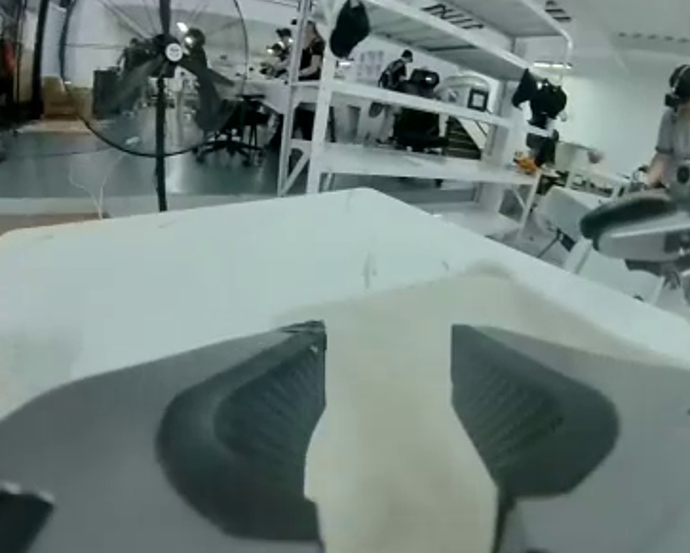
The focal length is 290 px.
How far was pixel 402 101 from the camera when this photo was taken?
118.0 cm

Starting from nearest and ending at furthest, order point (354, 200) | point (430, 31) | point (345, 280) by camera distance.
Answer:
point (345, 280), point (354, 200), point (430, 31)

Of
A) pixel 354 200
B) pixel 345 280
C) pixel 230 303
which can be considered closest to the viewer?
pixel 230 303

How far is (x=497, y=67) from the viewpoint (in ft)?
4.983

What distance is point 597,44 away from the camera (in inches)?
99.07

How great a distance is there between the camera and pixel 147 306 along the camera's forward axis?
0.257 meters

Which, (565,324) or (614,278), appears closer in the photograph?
(565,324)

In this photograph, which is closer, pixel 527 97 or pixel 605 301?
pixel 605 301

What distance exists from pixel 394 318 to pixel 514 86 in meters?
2.725

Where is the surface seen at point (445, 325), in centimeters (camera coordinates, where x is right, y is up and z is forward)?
(10.0, -5.3, 28.8)

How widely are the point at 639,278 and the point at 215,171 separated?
10.044 ft

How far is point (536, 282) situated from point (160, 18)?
1.333 meters

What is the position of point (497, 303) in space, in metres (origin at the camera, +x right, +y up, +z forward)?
(0.179, -0.039, 0.323)

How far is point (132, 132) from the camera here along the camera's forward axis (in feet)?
2.838

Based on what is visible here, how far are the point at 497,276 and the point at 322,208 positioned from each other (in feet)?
1.067

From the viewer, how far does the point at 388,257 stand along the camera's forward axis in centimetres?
39.8

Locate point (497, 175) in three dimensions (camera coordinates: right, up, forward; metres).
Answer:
(1.067, 0.668, 1.744)

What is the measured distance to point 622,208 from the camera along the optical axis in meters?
0.207

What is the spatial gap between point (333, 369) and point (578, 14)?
15.097ft

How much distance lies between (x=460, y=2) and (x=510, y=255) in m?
2.171

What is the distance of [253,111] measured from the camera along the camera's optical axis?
2192mm

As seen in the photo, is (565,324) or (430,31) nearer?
(565,324)

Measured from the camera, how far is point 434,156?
1960 mm
